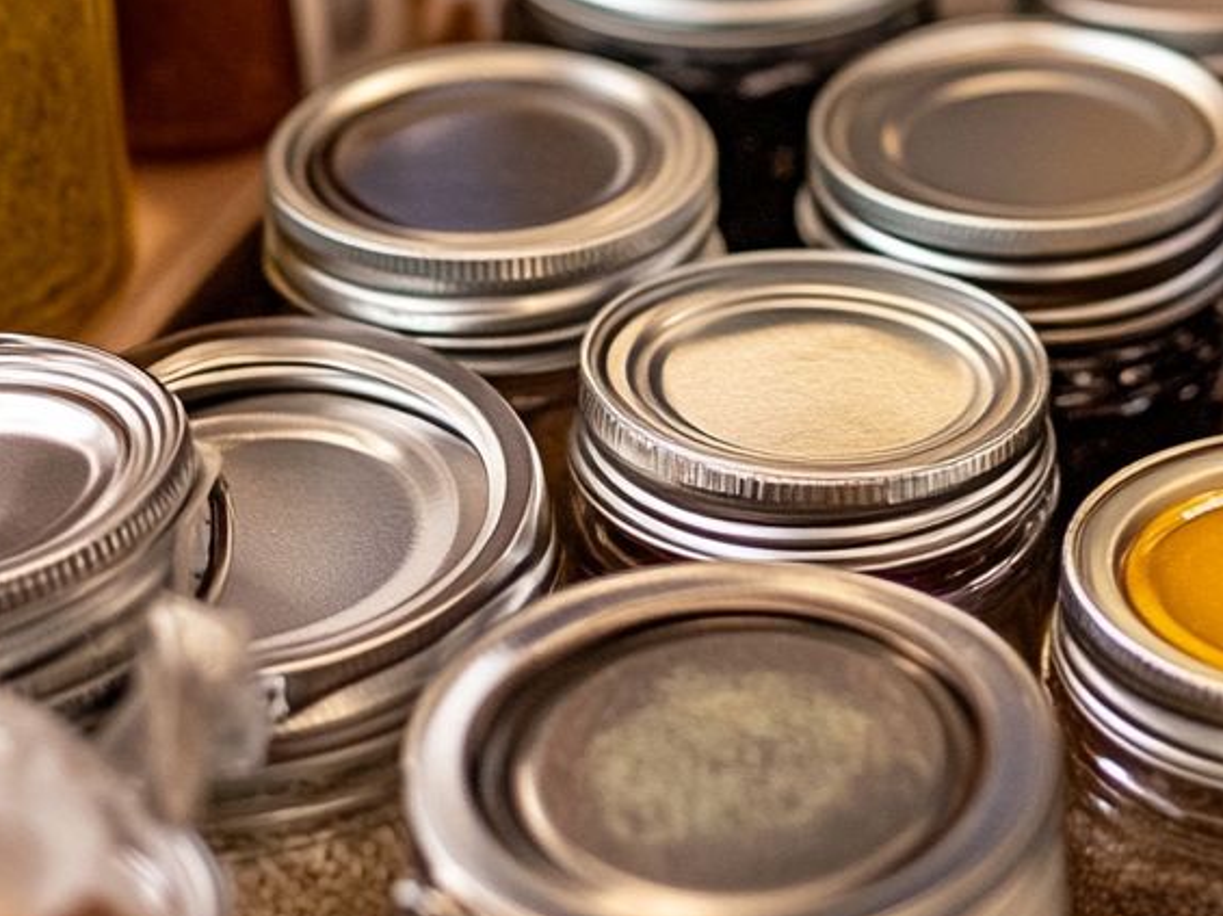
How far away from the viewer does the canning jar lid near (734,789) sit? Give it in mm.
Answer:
612 mm.
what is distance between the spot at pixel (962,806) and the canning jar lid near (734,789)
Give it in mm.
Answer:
30 mm.
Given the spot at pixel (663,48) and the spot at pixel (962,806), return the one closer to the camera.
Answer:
The spot at pixel (962,806).
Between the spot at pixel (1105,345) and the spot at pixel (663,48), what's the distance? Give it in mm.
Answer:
108 mm.
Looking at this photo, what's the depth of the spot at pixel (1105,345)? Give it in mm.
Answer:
745 mm.
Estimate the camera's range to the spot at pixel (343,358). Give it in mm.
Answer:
707 mm.
